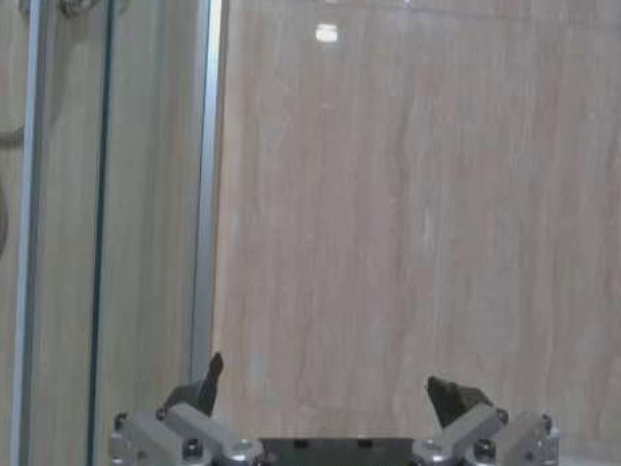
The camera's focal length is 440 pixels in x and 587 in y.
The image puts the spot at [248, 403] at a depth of 0.81 meters.
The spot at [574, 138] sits 0.84 meters from the camera.
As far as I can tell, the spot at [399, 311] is 0.83 meters from the camera.
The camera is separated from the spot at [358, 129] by 0.84 meters.
